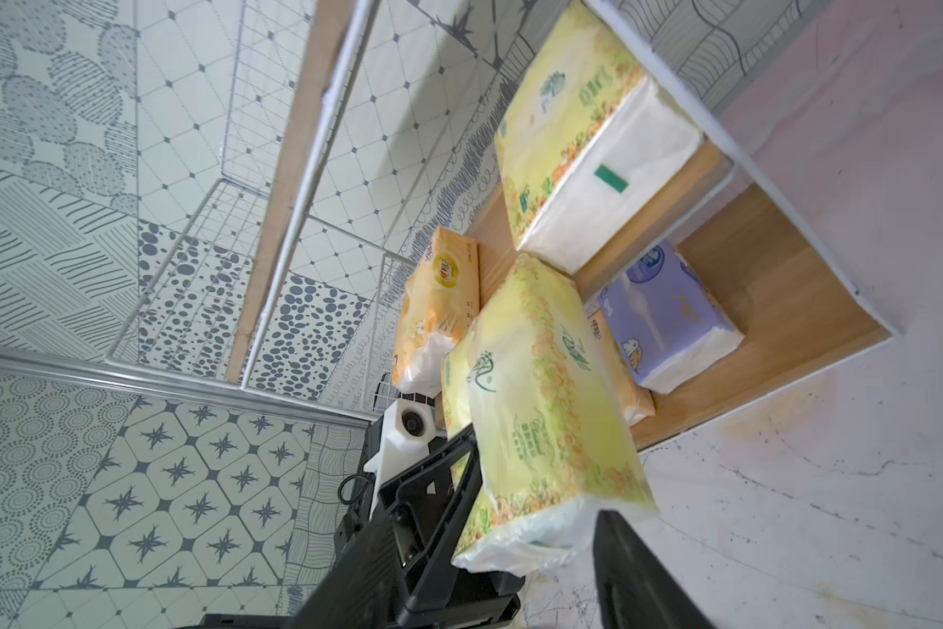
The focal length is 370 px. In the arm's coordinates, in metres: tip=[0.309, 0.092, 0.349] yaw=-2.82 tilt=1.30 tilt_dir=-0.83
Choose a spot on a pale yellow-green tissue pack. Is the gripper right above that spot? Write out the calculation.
Pale yellow-green tissue pack: at (556, 447)
Where the gripper would land: (904, 577)
Gap right in the picture ≈ -0.006 m
Gap up in the picture ≈ 0.027 m
Picture right, in the arm's axes = (cos(yaw), sin(yaw)) = (cos(-2.82), sin(-2.82)) = (-0.949, -0.316)
Picture up, in the arm's axes = (-sin(yaw), cos(yaw)) = (0.316, -0.949)
Move = gap right × picture right + gap up × picture up = -0.006 × (-0.949, -0.316) + 0.027 × (0.316, -0.949) = (0.014, -0.024) m
New position = tip + move = (0.309, 0.092) + (0.014, -0.024) = (0.323, 0.068) m
Distance to move = √(0.014² + (-0.024)²) = 0.028 m
Lined up (within 0.02 m)? 0.028 ≥ 0.02, so no
